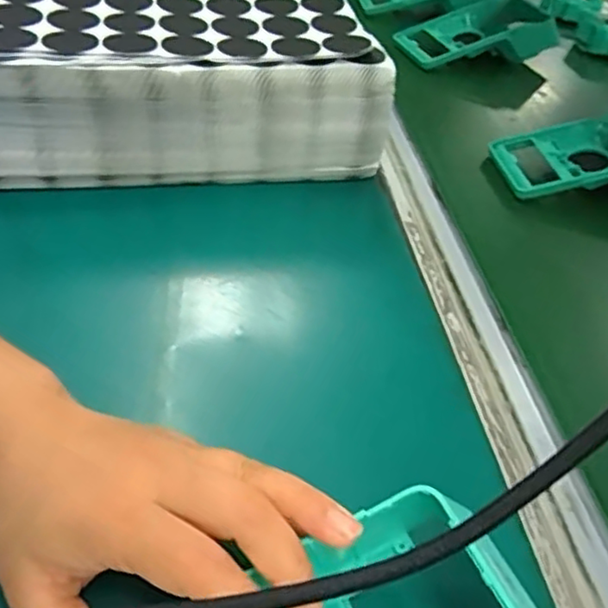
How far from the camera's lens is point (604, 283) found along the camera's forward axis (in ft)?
1.706

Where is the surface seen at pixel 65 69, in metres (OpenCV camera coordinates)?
(-0.147, -0.145, 0.382)

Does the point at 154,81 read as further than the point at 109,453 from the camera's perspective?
Yes

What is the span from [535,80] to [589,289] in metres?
0.298

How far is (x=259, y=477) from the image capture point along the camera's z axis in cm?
23.9

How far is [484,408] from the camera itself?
353mm

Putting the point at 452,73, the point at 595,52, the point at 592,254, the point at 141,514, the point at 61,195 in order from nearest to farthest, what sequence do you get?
1. the point at 141,514
2. the point at 61,195
3. the point at 592,254
4. the point at 452,73
5. the point at 595,52

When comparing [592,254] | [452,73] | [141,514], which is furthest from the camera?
[452,73]

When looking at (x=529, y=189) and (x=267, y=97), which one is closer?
(x=267, y=97)

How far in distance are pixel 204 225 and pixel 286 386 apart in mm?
135

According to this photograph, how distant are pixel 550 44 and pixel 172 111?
51.4 cm

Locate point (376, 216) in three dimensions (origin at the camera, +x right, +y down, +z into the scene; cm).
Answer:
(5.4, -6.6, 47.1)

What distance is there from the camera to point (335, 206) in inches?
18.82

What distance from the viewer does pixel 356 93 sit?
0.441 meters

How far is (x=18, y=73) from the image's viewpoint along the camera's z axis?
0.378m

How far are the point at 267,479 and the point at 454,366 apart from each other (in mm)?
176

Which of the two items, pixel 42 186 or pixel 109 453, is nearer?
pixel 109 453

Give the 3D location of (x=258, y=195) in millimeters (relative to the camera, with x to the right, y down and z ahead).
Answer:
(-35, -83, 475)

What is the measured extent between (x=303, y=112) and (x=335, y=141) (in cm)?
3.5

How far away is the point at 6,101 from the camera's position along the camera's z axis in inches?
15.30

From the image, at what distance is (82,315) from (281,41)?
240 mm

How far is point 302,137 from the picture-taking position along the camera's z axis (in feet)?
1.486

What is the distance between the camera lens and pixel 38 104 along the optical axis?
1.294 ft
